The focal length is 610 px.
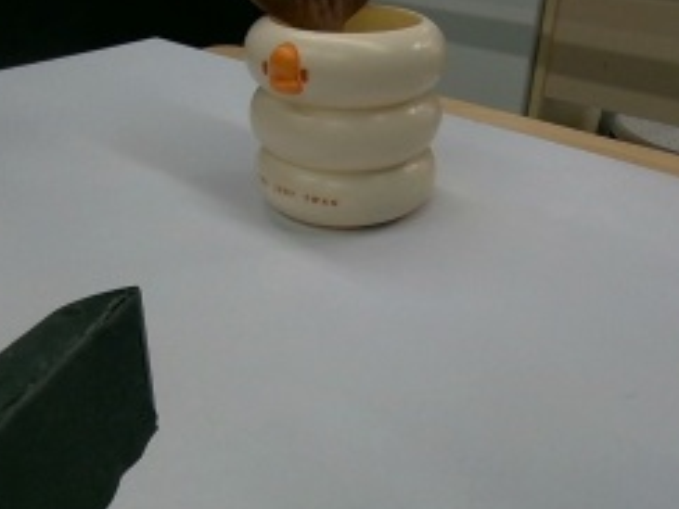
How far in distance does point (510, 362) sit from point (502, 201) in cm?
14.4

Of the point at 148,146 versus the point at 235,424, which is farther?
the point at 148,146

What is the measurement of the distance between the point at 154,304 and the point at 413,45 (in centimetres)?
16.8

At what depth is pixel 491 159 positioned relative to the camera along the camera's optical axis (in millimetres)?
406

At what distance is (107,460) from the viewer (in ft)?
0.263

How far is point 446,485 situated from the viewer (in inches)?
7.41

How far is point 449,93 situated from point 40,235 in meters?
1.441

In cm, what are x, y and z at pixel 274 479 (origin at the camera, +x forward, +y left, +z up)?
(19.0, 2.1, -7.2)

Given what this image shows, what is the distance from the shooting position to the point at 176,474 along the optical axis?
0.633ft

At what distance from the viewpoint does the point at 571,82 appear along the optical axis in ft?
4.740

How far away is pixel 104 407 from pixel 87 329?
1.1cm

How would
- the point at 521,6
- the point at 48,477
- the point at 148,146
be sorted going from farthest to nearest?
1. the point at 521,6
2. the point at 148,146
3. the point at 48,477

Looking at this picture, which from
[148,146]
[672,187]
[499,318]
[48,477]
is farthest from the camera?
[148,146]

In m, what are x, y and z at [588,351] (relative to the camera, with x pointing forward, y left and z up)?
(0.242, -0.102, -0.040)

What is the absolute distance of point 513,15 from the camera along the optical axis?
1.425 metres

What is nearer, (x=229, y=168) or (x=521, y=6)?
(x=229, y=168)

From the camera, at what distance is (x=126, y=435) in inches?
3.37

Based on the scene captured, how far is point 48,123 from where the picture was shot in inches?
17.93

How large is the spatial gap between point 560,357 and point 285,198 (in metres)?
0.160

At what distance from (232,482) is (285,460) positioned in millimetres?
18

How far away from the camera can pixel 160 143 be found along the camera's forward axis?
0.425 metres

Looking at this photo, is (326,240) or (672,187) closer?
(326,240)

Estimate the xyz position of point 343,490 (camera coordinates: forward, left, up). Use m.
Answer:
(0.187, -0.002, -0.074)
